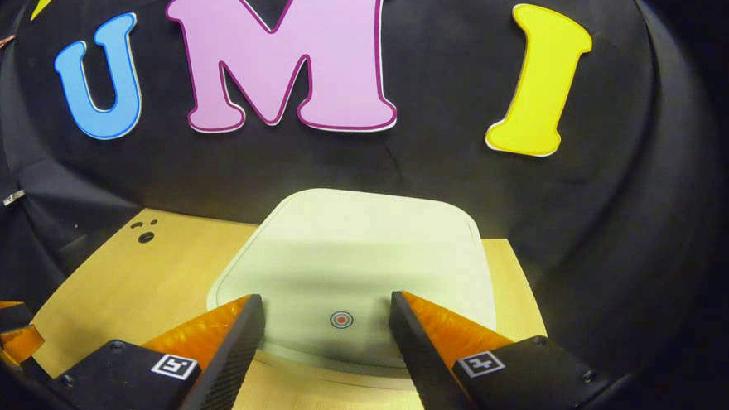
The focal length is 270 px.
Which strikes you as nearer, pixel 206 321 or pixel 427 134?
pixel 206 321

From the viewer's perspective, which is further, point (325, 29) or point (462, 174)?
point (462, 174)

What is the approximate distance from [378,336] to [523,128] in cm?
40.6

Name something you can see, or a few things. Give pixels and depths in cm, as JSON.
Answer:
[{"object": "lid", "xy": [357, 257], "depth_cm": 21.3}]

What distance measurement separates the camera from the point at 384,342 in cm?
14.3

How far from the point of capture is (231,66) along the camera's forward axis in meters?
0.307

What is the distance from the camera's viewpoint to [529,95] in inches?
12.61

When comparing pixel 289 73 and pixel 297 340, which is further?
pixel 289 73

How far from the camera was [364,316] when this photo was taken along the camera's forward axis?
0.159m

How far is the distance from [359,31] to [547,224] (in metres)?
0.602

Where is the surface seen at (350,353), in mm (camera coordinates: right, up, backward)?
(-4, -101, -136)

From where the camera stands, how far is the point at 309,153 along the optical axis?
0.431 metres

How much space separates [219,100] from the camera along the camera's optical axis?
0.348m

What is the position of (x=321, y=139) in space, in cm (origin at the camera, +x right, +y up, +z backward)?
(-6.8, 11.8, -40.7)

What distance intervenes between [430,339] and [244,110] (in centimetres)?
41.7

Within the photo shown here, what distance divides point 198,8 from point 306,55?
20.6 cm

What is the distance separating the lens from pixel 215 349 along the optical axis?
7.8 centimetres

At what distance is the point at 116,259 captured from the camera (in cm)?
46.6
